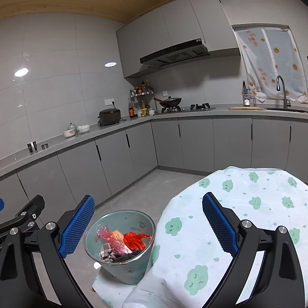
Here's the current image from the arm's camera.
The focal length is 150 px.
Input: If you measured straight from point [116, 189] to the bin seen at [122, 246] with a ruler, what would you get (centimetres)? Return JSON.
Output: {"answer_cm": 122}
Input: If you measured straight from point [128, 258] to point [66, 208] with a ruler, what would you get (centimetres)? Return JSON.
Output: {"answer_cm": 104}
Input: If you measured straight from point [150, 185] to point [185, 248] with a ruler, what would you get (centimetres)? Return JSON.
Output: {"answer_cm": 148}
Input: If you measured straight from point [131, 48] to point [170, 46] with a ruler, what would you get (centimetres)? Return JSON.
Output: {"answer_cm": 72}
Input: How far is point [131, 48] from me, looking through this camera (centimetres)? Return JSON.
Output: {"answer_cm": 185}
